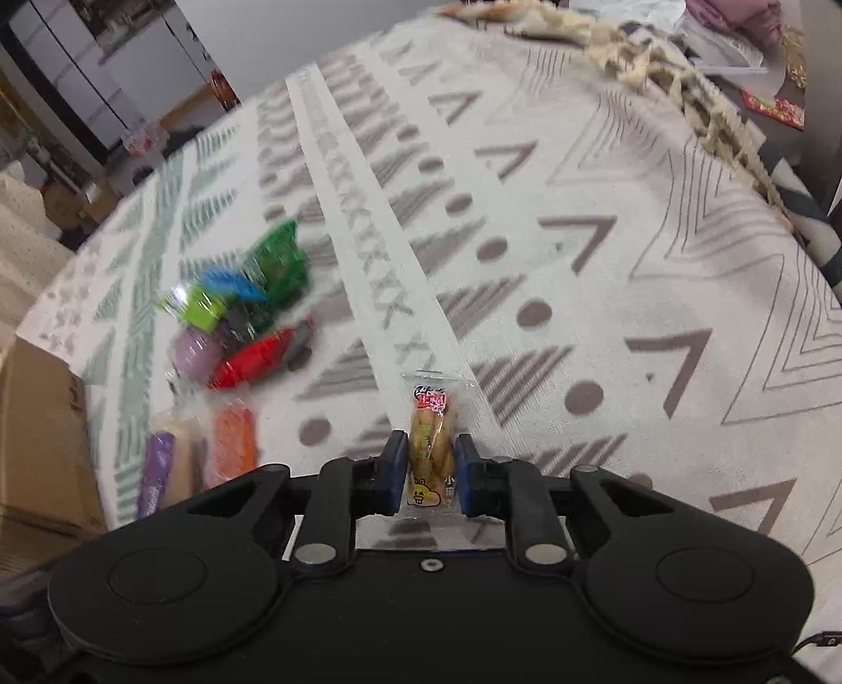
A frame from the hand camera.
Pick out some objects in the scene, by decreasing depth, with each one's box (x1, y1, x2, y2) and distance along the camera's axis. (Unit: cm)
- green wrapped candy: [243, 219, 308, 317], 21.8 cm
- red wrapped candy: [207, 318, 314, 389], 19.7 cm
- purple wrapped candy: [172, 324, 227, 384], 18.9 cm
- blue wrapped candy: [199, 268, 267, 301], 18.8 cm
- orange wrapped snack: [204, 401, 257, 488], 18.7 cm
- green wrapped candy: [158, 282, 228, 334], 17.9 cm
- orange wrapped snack: [408, 385, 455, 507], 13.6 cm

